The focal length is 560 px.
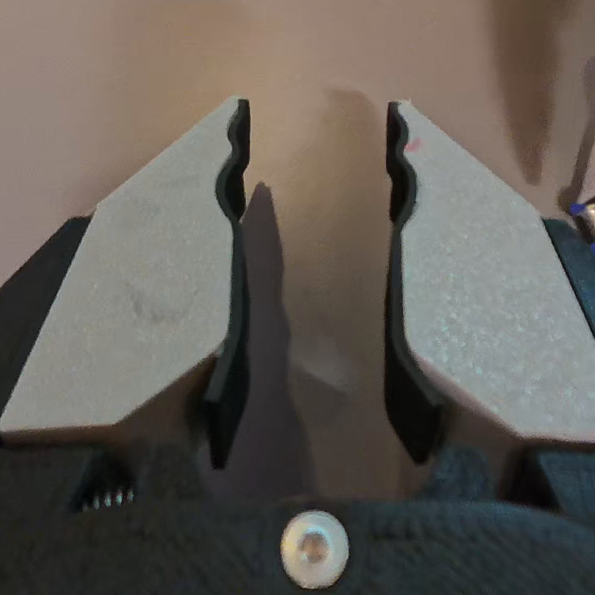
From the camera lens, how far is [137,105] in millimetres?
178

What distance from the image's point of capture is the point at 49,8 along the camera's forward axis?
0.184 m

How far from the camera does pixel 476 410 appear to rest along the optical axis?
70 millimetres

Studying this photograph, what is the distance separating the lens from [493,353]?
0.245 ft

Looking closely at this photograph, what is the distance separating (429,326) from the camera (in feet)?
0.255

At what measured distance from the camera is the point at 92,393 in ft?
0.238

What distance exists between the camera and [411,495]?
0.161 meters
